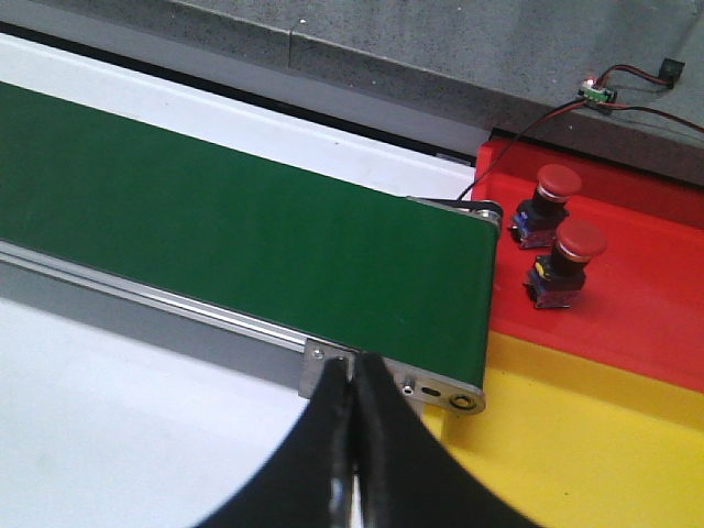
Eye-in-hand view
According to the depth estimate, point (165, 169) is 411mm from the camera.
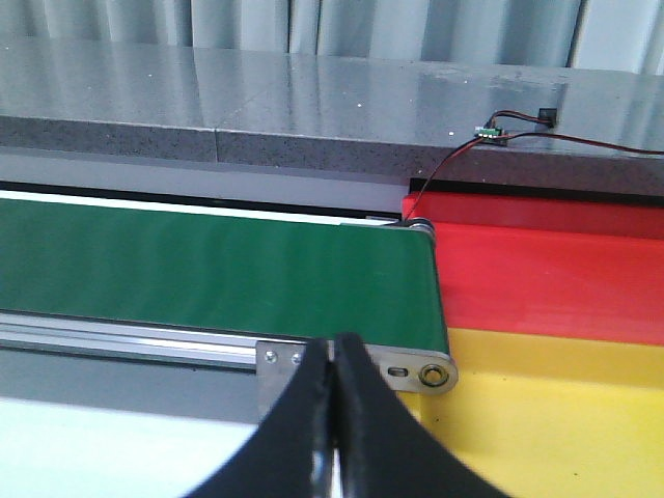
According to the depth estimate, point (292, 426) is 77mm from the camera.
